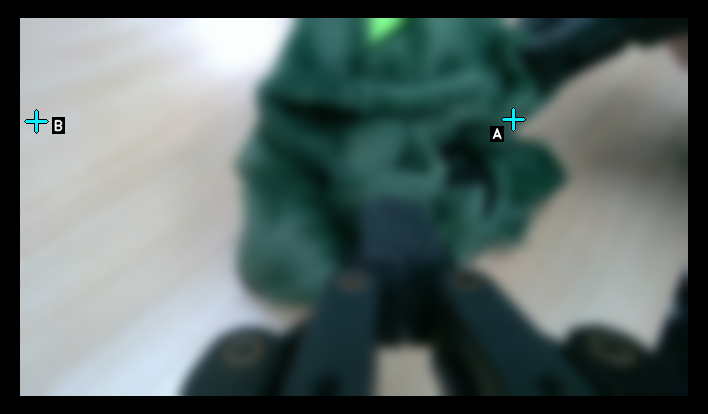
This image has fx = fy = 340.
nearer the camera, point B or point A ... point A
